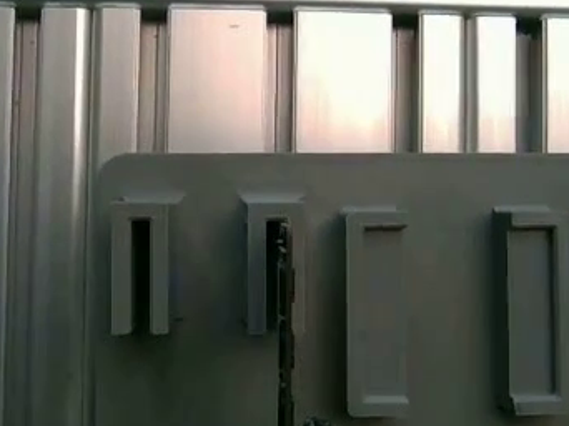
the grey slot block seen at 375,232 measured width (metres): 0.02
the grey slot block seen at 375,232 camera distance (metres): 0.19
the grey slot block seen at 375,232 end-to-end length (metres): 0.06
